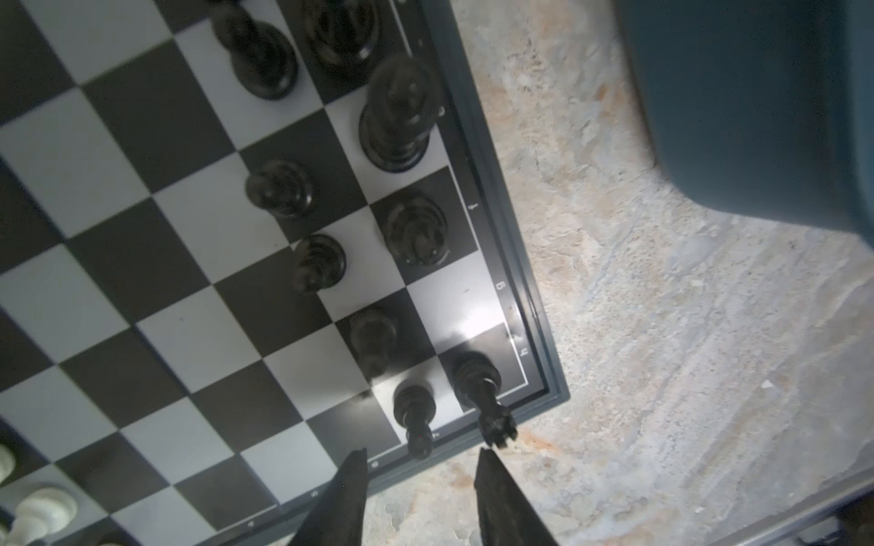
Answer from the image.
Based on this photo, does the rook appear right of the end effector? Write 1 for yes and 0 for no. 1
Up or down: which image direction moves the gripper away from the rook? down
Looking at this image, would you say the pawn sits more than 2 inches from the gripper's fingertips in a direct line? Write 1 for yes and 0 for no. 0
